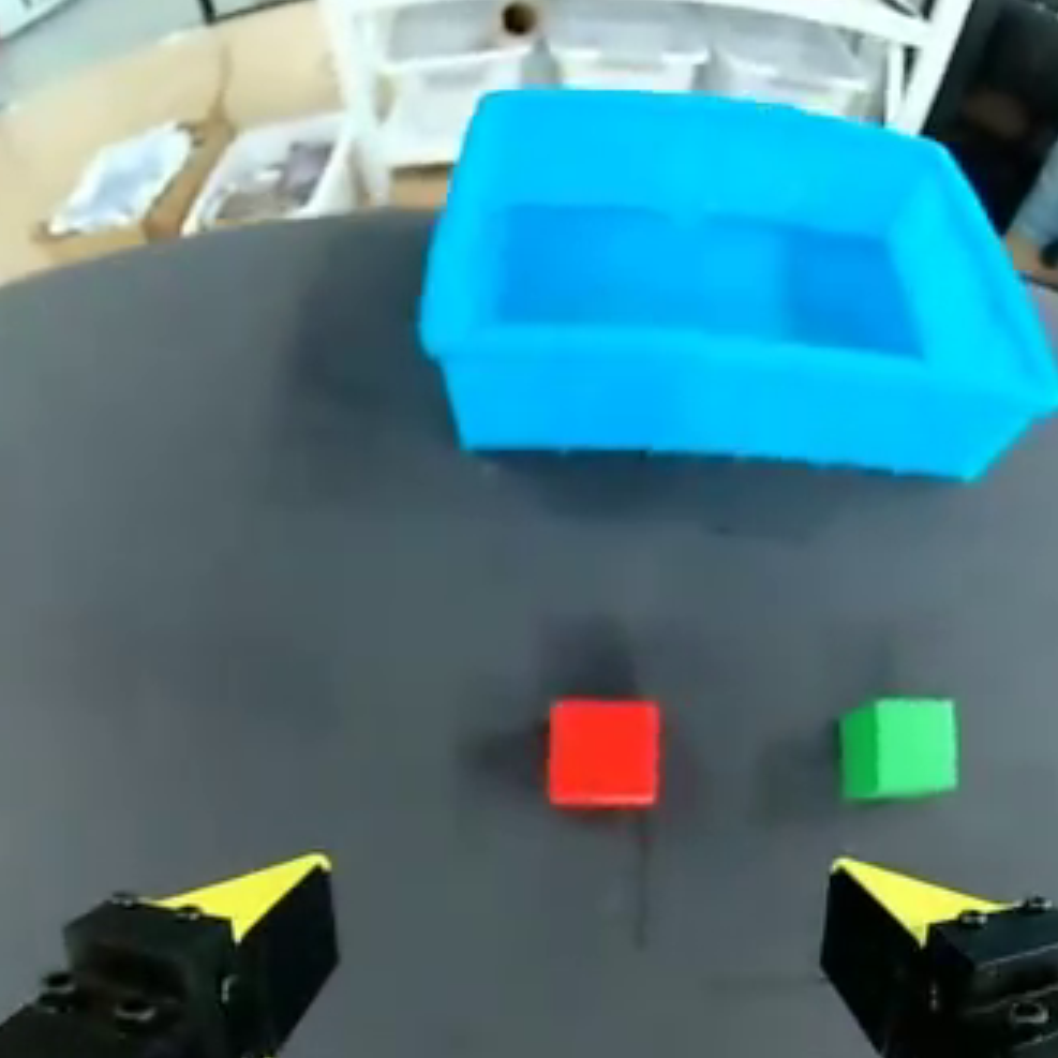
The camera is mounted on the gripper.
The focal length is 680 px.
- the small red cube @ (606, 754) aperture needed: 1.3 in
- real distance the open blue plastic box @ (728, 397) to the small green cube @ (902, 750): 5.2 in
